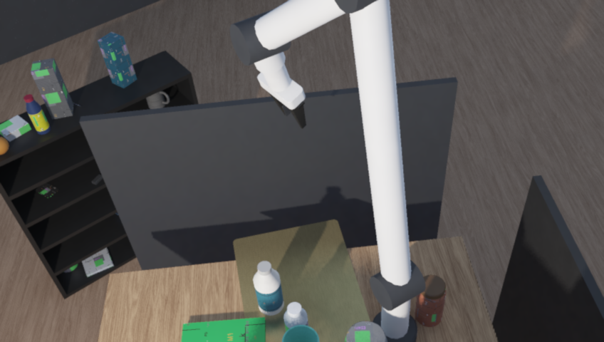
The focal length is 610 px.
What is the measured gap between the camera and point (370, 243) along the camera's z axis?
6.104ft

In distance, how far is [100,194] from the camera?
2.607 m

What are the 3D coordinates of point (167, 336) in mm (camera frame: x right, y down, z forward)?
(-305, 375, 1386)

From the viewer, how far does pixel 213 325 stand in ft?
4.530

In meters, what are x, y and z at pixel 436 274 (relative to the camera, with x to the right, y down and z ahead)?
(0.321, 0.246, 1.455)

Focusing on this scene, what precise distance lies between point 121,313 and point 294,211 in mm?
545

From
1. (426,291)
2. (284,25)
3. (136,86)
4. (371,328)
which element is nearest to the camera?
(284,25)

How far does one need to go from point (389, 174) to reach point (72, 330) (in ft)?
6.441

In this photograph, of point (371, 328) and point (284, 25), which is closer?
point (284, 25)

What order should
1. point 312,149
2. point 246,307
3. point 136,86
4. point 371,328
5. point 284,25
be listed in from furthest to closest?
point 136,86 > point 312,149 > point 246,307 > point 371,328 > point 284,25

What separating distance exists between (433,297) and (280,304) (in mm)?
347

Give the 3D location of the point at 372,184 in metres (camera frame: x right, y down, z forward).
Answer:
(0.122, 0.024, 1.051)

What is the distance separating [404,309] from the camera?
4.034ft

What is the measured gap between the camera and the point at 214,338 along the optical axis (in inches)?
53.45

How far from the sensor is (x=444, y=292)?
1286 millimetres

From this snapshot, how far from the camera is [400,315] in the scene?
1.241 m

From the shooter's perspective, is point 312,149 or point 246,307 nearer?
point 246,307

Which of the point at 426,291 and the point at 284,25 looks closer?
the point at 284,25

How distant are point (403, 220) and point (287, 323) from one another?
37.9 centimetres

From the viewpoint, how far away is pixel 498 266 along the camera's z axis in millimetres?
2597

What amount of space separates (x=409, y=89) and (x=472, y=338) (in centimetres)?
58.4

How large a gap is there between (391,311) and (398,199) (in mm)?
293

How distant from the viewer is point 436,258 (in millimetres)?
1487
